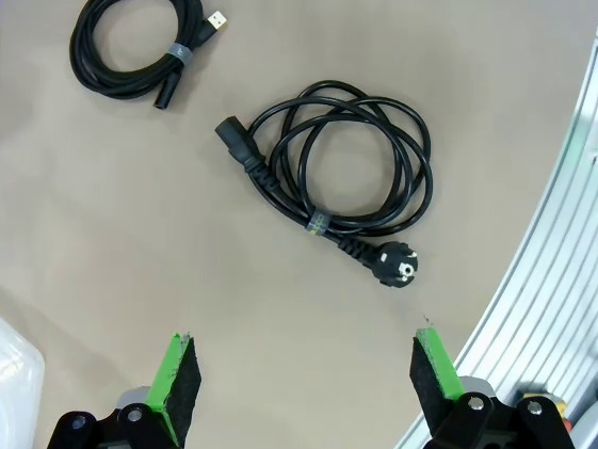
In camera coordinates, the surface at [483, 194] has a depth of 31.2 centimeters.
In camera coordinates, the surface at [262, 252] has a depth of 31.3 centimeters.
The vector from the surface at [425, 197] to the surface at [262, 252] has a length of 13.8 centimeters.
